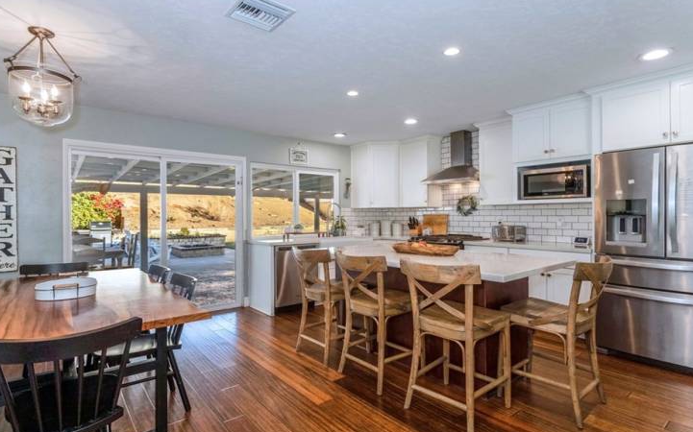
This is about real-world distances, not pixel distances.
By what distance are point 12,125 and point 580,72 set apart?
5.30m

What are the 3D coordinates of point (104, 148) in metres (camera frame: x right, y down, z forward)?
(-2.74, -0.76, 4.09)

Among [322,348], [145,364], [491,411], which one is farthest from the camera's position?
[322,348]

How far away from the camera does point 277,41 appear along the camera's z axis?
2503 mm

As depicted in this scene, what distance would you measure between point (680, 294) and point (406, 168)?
3.61 meters

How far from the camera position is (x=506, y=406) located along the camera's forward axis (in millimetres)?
2391

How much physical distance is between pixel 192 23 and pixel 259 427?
252 cm

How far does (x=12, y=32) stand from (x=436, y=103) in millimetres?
3500

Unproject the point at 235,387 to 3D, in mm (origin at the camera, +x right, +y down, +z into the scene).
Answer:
(-817, 1267, 2680)

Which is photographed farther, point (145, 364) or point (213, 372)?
point (213, 372)

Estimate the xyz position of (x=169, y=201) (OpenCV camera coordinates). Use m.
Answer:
(-2.26, -0.19, 4.64)

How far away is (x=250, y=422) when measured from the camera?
224 centimetres

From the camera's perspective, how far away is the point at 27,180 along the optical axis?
363 centimetres

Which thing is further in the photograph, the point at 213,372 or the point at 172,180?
the point at 172,180

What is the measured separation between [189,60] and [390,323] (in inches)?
106

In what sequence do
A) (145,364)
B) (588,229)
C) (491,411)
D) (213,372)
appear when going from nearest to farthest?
(145,364) < (491,411) < (213,372) < (588,229)

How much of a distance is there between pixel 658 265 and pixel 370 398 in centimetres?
263

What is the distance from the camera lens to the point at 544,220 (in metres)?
4.51

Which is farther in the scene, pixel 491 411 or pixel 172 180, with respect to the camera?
pixel 172 180

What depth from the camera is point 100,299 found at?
2137 millimetres

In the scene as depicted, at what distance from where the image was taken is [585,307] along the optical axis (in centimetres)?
223

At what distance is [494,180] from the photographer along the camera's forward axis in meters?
4.69

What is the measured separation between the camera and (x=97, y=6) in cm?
206
